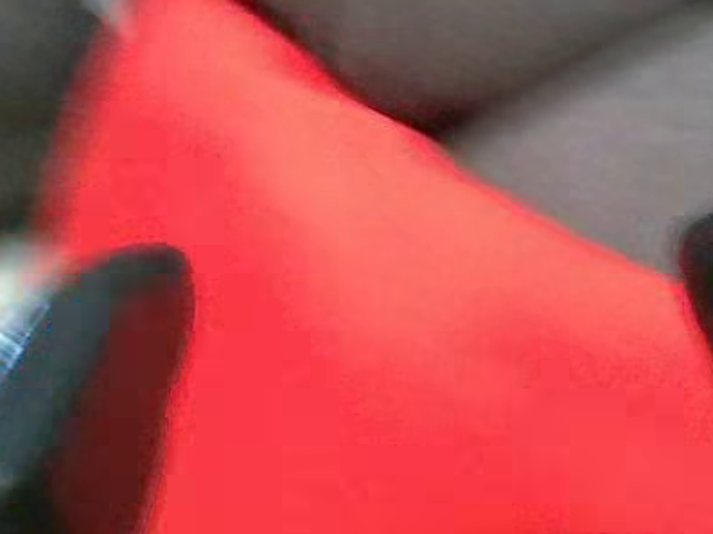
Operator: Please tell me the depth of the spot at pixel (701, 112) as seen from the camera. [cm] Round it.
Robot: 26 centimeters
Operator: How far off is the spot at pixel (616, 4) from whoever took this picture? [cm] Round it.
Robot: 29 centimeters
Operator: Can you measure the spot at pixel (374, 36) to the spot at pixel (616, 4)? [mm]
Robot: 100 millimeters
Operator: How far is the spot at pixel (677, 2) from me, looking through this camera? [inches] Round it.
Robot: 12 inches
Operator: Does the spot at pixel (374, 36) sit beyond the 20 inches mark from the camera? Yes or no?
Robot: no
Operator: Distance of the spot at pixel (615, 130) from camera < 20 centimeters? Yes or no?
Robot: no
